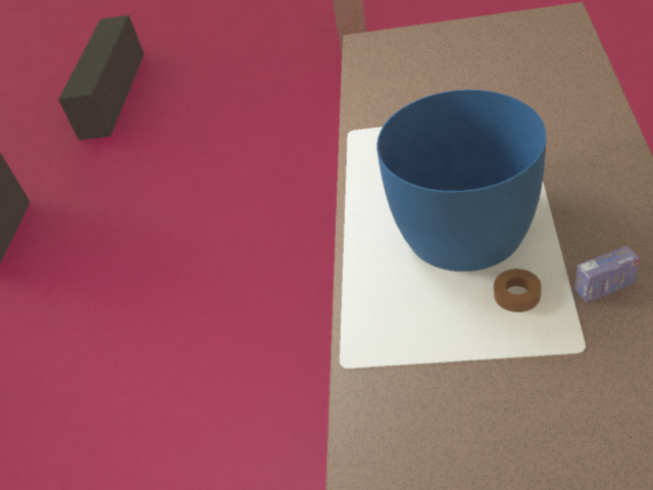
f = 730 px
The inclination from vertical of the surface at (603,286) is 0 deg.
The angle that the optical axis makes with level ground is 44 deg.
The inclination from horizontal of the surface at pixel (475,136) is 84 deg.
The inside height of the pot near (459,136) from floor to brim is 17 cm.
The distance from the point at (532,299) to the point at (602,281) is 10 cm.
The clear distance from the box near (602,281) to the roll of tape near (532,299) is 5 cm.
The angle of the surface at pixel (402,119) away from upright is 0 deg.
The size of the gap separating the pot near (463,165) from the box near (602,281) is 9 cm.
